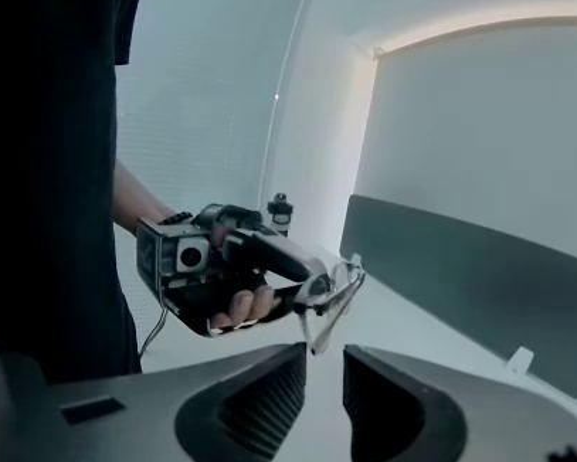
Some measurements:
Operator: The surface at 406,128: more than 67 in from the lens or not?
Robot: no
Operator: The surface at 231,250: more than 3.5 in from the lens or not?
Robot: yes
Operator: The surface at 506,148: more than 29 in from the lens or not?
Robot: no
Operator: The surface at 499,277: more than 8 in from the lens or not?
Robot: yes
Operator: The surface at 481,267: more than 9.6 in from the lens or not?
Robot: yes
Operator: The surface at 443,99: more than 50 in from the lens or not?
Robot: no
